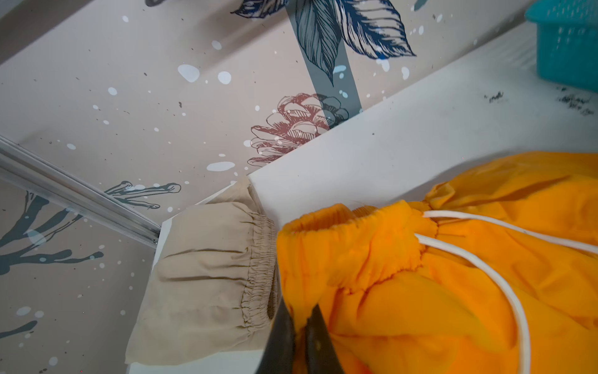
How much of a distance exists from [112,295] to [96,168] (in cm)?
26.0

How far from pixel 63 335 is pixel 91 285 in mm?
83

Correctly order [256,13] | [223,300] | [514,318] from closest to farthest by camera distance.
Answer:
[514,318] → [223,300] → [256,13]

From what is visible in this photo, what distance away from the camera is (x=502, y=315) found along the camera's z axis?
0.548 feet

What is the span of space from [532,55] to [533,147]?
0.713 feet

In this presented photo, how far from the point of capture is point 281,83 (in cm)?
43.3

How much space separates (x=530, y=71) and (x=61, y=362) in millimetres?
933

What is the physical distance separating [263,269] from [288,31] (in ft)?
1.280

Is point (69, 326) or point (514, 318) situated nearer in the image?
point (514, 318)

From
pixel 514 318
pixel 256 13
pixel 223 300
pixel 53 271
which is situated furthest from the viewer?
pixel 53 271

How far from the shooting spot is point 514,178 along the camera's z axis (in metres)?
0.206

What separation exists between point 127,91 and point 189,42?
0.143 m

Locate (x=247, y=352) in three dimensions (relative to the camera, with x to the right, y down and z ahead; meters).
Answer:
(-0.076, 0.225, 0.312)

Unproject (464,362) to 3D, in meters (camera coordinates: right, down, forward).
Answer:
(0.122, 0.121, 0.159)

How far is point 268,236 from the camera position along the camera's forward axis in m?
0.362

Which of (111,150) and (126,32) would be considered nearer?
(126,32)

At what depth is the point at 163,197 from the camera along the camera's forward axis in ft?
1.769

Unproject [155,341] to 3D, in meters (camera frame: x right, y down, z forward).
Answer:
(-0.218, 0.218, 0.322)

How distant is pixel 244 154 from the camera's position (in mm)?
516

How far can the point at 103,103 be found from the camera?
0.376 meters

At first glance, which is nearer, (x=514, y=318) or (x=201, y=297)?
(x=514, y=318)

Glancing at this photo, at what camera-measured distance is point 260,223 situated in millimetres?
370

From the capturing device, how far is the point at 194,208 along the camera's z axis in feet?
1.466
